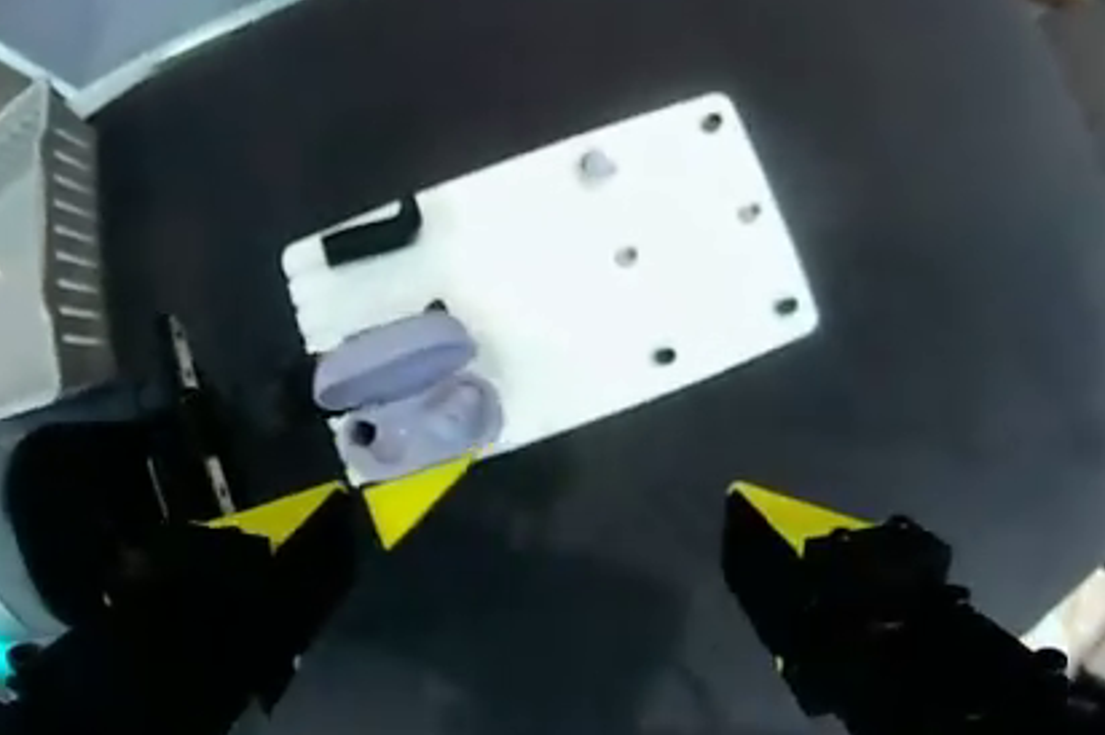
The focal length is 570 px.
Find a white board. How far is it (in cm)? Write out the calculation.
Position in the image: (615, 288)
Edges: (503, 165), (595, 420)
Span in pixels = sqrt((595 - 503)^2 + (420 - 165)^2) = 271 px
Actual span: about 15.7 cm
Depth = focal length * actual span / span in pixels = 570 * 15.7 / 271 = 33.0 cm
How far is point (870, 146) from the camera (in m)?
0.334
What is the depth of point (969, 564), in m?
0.300
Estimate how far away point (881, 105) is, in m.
0.336
